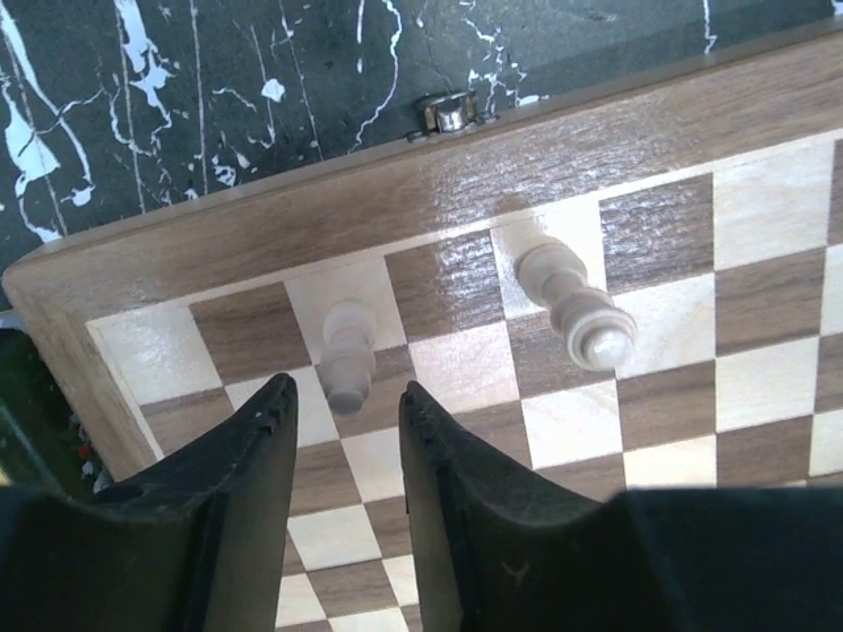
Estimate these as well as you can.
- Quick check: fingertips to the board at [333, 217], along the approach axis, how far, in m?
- 0.042m
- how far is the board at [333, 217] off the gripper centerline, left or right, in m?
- left by 0.003m
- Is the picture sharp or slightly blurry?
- Blurry
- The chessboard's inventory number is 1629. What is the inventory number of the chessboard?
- 1629
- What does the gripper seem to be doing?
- It seems to be reaching to pick up or place a chess piece.
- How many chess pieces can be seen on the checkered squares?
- Two pieces
